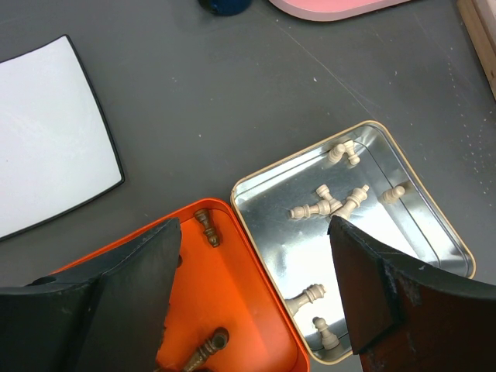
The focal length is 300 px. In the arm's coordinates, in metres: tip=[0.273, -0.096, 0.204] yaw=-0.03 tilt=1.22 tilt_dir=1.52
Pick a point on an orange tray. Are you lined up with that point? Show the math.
Orange tray: at (240, 295)
Spot straight below the gripper: (247, 263)
Gap right in the picture ≈ -0.006 m
Gap up in the picture ≈ -0.032 m
Picture right, in the arm's axes = (cos(yaw), sin(yaw)) = (cos(-0.03), sin(-0.03)) = (1.000, -0.030)
Picture up, in the arm's axes = (-sin(yaw), cos(yaw)) = (0.030, 1.000)
Move = gap right * picture right + gap up * picture up = -0.006 * (1.000, -0.030) + (-0.032) * (0.030, 1.000) = (-0.007, -0.032) m
New position = tip + move = (0.273, -0.096) + (-0.007, -0.032) = (0.266, -0.128) m
Distance to move = sqrt((-0.007)^2 + (-0.032)^2) = 0.033 m
Lined up (within 0.02 m)? 0.033 >= 0.02, so no
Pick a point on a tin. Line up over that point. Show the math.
Tin: at (434, 210)
Spot straight below the gripper: (247, 263)
Gap right in the picture ≈ 0.186 m
Gap up in the picture ≈ 0.048 m
Picture right, in the arm's axes = (cos(yaw), sin(yaw)) = (cos(-0.03), sin(-0.03)) = (1.000, -0.030)
Picture up, in the arm's axes = (-sin(yaw), cos(yaw)) = (0.030, 1.000)
Move = gap right * picture right + gap up * picture up = 0.186 * (1.000, -0.030) + 0.048 * (0.030, 1.000) = (0.187, 0.042) m
New position = tip + move = (0.273, -0.096) + (0.187, 0.042) = (0.460, -0.054) m
Distance to move = sqrt(0.187^2 + 0.042^2) = 0.192 m
Lined up before the move (within 0.02 m)? 0.192 >= 0.02, so no
